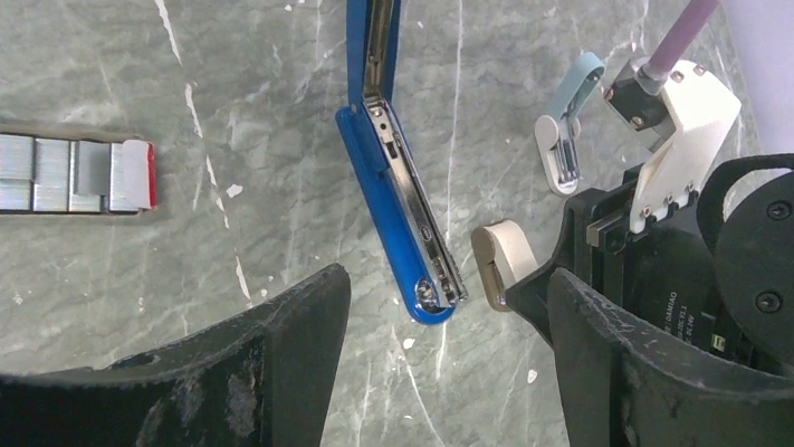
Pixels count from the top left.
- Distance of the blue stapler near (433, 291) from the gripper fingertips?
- Distance is 16.0 centimeters.
